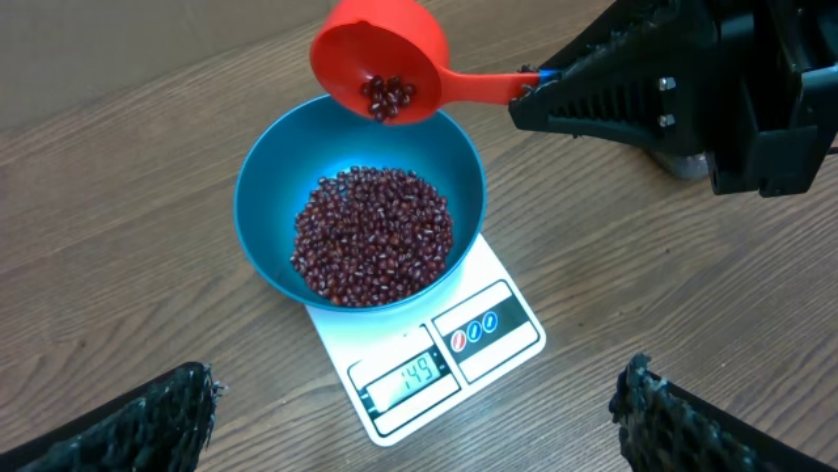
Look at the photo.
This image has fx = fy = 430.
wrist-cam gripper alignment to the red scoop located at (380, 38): 1.7 centimetres left / 6.9 centimetres up
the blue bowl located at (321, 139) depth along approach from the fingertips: 26.5 centimetres
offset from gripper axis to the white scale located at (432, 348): 0.9 centimetres right / 14.5 centimetres down
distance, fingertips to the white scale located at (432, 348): 23.3 centimetres
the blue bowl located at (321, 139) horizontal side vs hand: left
